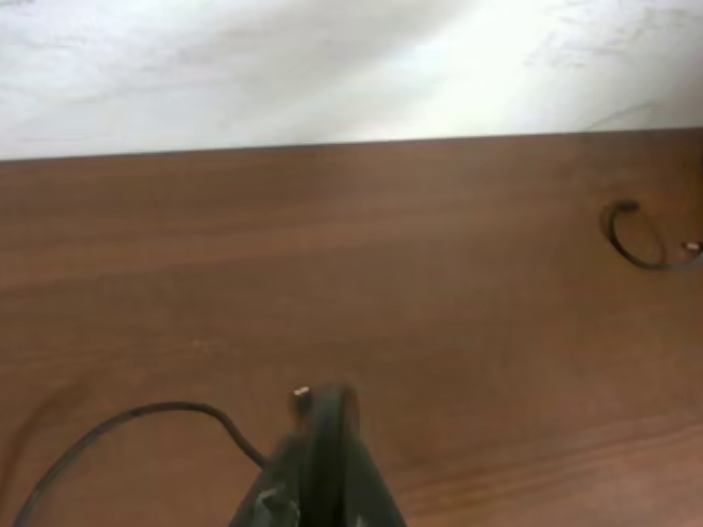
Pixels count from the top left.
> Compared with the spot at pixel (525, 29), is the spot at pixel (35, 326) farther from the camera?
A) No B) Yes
A) No
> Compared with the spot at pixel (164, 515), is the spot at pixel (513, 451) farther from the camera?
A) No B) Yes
B) Yes
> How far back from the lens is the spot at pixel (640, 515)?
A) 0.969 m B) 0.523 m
B) 0.523 m
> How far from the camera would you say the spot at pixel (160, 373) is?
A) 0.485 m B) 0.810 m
A) 0.485 m
